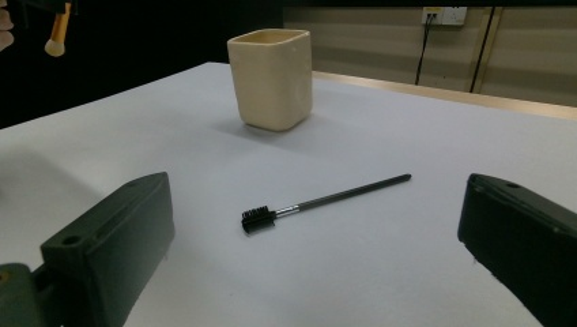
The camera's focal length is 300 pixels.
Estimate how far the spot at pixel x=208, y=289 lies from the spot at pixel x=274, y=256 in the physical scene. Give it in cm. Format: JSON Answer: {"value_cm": 5.0}
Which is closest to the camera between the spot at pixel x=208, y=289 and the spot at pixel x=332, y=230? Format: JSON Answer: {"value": "spot at pixel x=208, y=289"}
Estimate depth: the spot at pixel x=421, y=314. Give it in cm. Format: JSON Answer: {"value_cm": 17.3}
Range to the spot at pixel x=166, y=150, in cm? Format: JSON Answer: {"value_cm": 36.6}
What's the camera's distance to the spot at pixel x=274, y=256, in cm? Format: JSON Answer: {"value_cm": 21.7}
